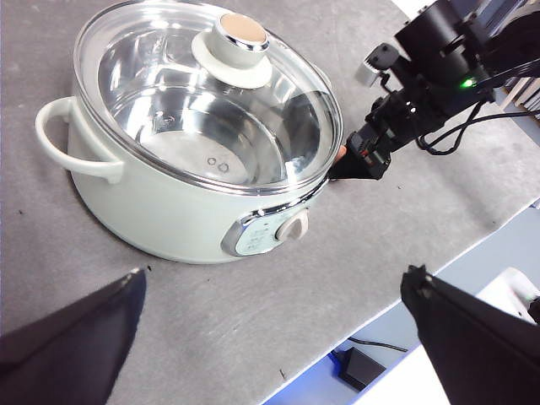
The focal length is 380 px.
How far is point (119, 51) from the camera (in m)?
0.342
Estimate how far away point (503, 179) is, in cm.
73.2
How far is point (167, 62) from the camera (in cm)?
39.4
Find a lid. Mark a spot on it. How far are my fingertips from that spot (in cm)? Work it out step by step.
Where the fingertips would meet: at (276, 280), depth ≈ 13.3 cm
Lid: at (212, 101), depth ≈ 44.8 cm
Ahead = object depth − fingertip depth = 44.8 − 13.3 = 31.5 cm
Right of the fingertips ≈ -7.5 cm
Down from the fingertips ≈ -14.5 cm
Distance = √(ahead² + right² + down²) = √(31.5² + (-7.5)² + (-14.5)²) = 35.5 cm
